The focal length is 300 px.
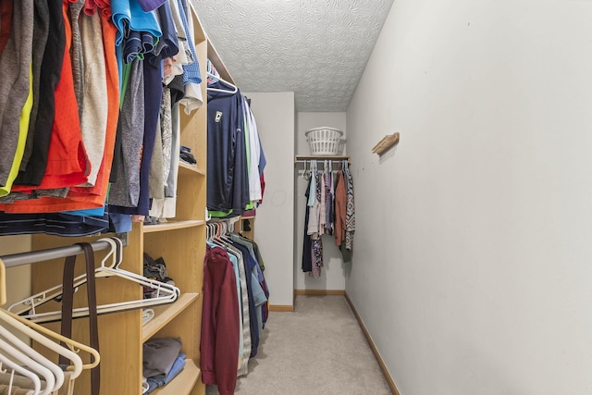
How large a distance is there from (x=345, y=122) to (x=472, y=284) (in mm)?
3346

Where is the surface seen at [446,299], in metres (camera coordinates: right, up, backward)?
(0.60, -0.40, -1.20)

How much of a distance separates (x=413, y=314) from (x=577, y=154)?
115 centimetres

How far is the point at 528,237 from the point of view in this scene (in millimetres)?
767

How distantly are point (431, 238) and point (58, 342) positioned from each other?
1432 mm

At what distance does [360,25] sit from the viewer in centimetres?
217

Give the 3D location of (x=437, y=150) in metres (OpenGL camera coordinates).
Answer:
(0.61, 0.20, -1.30)

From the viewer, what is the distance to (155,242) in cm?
172

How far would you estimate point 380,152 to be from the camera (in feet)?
7.23

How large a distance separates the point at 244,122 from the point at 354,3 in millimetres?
1036

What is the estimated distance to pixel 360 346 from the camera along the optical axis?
8.23 feet

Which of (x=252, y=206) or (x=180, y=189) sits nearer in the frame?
(x=180, y=189)

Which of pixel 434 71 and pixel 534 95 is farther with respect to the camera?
pixel 434 71

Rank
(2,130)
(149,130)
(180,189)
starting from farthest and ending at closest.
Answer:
1. (180,189)
2. (149,130)
3. (2,130)

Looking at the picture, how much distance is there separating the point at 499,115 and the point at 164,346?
1.75m

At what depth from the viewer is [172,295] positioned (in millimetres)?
1108

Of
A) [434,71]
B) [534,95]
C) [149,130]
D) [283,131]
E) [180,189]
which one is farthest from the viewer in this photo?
[283,131]

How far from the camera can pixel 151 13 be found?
77cm

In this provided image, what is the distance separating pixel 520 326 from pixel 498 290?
0.11m

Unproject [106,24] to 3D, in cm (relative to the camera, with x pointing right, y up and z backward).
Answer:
(-45, 42, -73)

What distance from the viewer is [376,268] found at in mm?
2348

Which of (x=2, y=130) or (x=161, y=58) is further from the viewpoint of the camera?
(x=161, y=58)

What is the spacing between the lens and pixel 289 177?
3.42 m
